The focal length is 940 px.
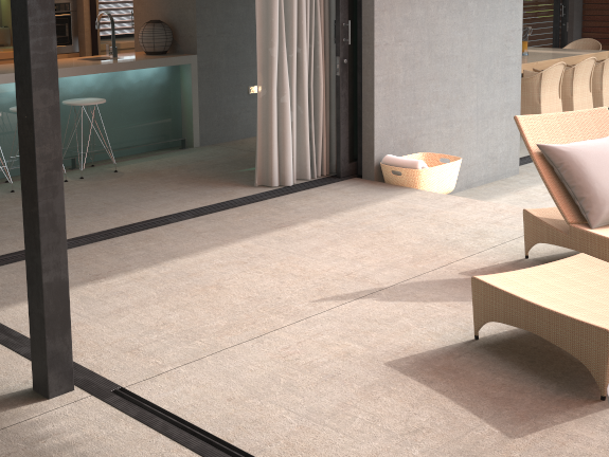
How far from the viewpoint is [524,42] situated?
21.5 m

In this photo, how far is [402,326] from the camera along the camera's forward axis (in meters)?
4.61

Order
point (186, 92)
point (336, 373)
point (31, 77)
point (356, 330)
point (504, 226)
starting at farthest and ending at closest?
point (186, 92) > point (504, 226) > point (356, 330) > point (336, 373) > point (31, 77)

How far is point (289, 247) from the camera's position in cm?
587

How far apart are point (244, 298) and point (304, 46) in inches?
115

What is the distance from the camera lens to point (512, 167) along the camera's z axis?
915 centimetres

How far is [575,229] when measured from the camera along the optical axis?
524cm

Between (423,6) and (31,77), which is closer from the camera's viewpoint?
(31,77)

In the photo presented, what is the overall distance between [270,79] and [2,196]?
2.26m

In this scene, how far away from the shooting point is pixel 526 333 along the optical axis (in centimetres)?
454

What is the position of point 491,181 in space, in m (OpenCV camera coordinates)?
(1.74, -0.45, 8.92)

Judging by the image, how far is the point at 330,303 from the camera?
16.1 ft

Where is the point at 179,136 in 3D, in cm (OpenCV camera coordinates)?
(-122, -89, 906)

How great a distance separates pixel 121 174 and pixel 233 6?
2258 millimetres

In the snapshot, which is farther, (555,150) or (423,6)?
(423,6)

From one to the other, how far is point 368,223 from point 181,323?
6.89ft

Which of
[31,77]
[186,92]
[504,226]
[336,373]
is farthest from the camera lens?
[186,92]

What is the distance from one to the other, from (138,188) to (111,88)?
1482 mm

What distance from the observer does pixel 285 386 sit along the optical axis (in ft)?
13.0

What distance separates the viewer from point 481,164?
8.75 metres

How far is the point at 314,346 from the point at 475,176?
4698 millimetres

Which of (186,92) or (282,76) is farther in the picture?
(186,92)

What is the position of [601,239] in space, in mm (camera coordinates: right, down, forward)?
(1537, 47, 5089)
